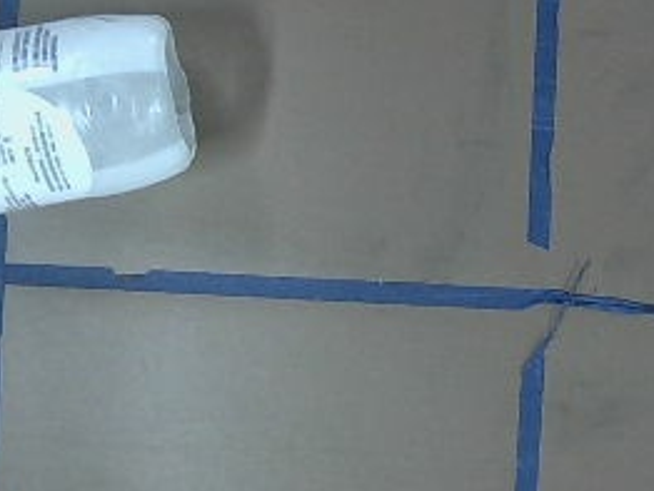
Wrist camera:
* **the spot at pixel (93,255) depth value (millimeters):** 534
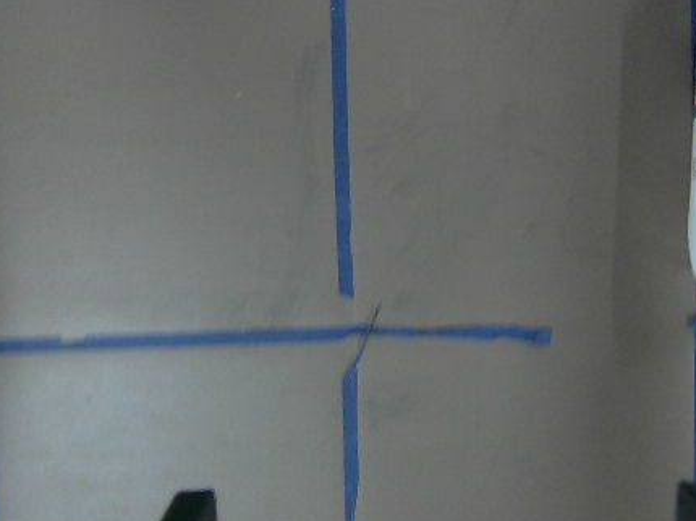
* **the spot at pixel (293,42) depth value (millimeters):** 485
